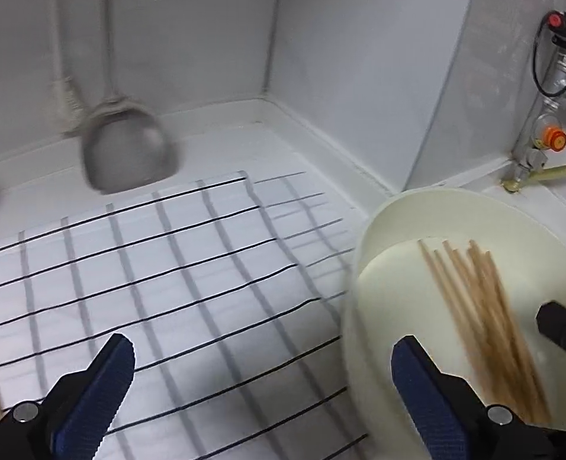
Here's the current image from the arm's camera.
**Question:** the point at (495, 311) or the point at (267, 130) nearer to camera
Reply in plain English.
**Answer:** Between the point at (495, 311) and the point at (267, 130), the one closer to the camera is the point at (495, 311).

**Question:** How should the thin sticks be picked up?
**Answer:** Gently, so they don't snap

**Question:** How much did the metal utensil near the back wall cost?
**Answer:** Can't tell from the photo

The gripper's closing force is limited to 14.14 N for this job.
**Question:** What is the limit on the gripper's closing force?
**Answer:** 14.14 N

**Question:** how far away is the checked cloth near (175, 289) from the camera in this shot
Reply in plain English.
**Answer:** Seen from the camera, the checked cloth near (175, 289) lies at a depth of 29.1 cm.

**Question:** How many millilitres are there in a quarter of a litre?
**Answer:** A quarter of a litre is 250 millilitres.

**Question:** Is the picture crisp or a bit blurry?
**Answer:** A bit blurry

